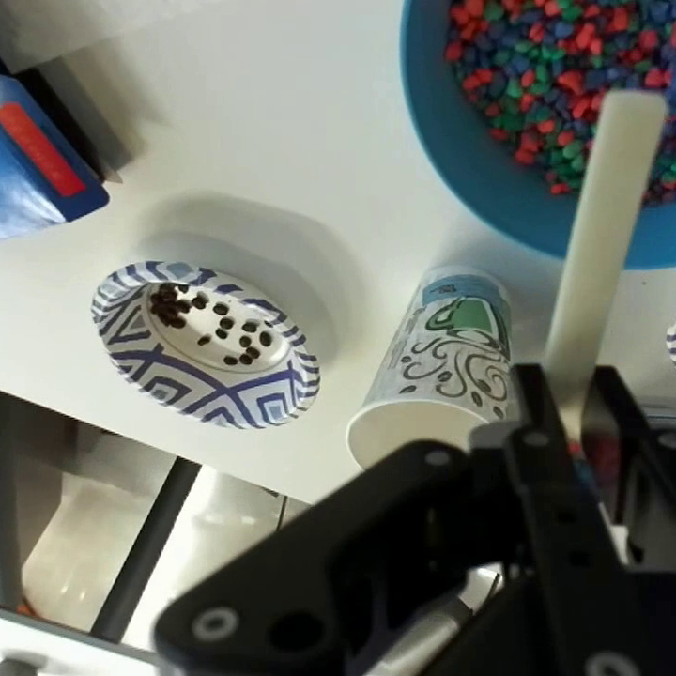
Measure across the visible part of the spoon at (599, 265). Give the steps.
True span ≈ 1.2 cm
Endpoints: (566, 256), (622, 271)
Apparent span = √((622 - 566)² + (271 - 256)²) = 58 px
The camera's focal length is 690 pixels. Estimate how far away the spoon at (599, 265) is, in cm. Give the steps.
Distance from the camera = focal length · true span / apparent span = 690 · 1.2 / 58 = 14.3 cm
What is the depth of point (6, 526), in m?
1.587
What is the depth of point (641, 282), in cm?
38.7
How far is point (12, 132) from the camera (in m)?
0.335
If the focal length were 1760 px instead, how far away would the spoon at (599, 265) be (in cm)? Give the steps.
Distance from the camera = focal length · true span / apparent span = 1760 · 1.2 / 58 = 36.4 cm
